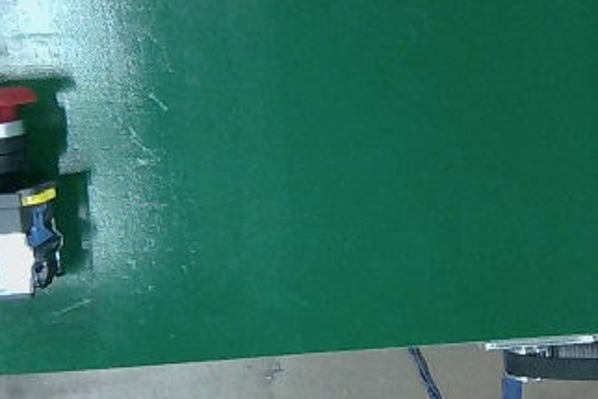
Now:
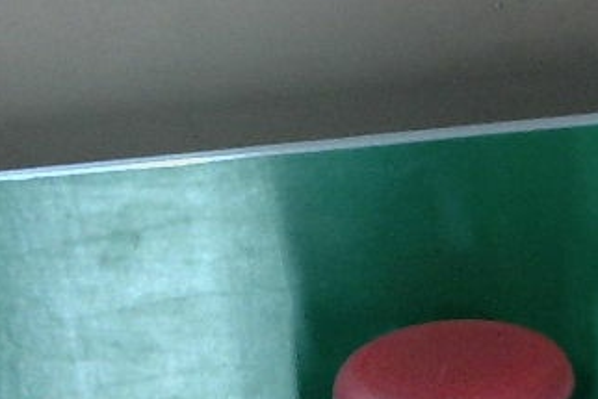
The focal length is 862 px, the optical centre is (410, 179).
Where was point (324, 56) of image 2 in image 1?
out of view
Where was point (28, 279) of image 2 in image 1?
[116, 45]
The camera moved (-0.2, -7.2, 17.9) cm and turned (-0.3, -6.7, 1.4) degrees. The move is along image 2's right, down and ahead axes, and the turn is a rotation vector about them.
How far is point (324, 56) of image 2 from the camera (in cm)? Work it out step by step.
Match in image 1: out of view, so can't triangulate
Depth by eye ≈ 22.7 cm
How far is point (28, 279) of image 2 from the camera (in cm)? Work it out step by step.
Match in image 1: (116, 45)
Lens distortion: small
Without the rotation = (116, 45) rotated by (0.3, 6.7, -1.4) degrees = (221, 51)
Shift in y = 51 − 279 = -228 px
Pixels from centre = 51 − 179 = -128 px
Depth = (focal length × move down − pixels from centre × move ahead) / shift = (862 × (-7.2) − (-128) × 17.9) / (-228) = (-6206.4 − (-2291.2)) / (-228) = -3915.2 / (-228) = 17.2 cm
